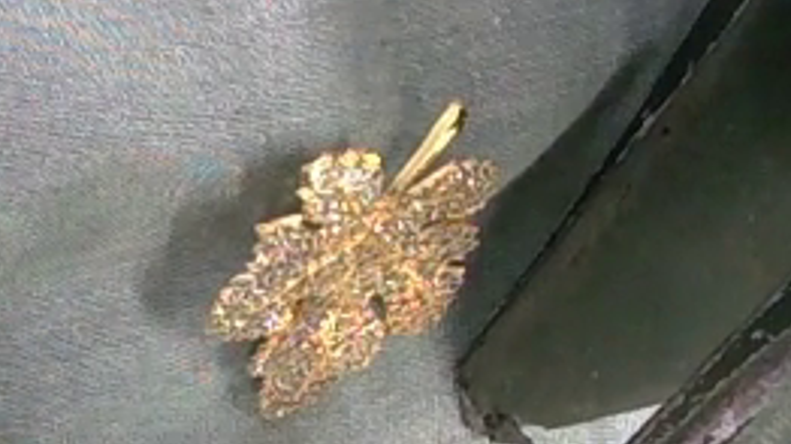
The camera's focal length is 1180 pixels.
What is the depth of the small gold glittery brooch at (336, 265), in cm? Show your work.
Physical size ≈ 4.4 cm
Opposite edges: (222, 337), (493, 167)
Size in the image = √((493 − 222)² + (337 − 167)²) = 320 px
Depth = focal length × physical size / size in the image = 1180 × 4.4 / 320 = 16.2 cm
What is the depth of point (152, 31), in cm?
14.2
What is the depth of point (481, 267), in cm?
16.5
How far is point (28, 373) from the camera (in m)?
0.145
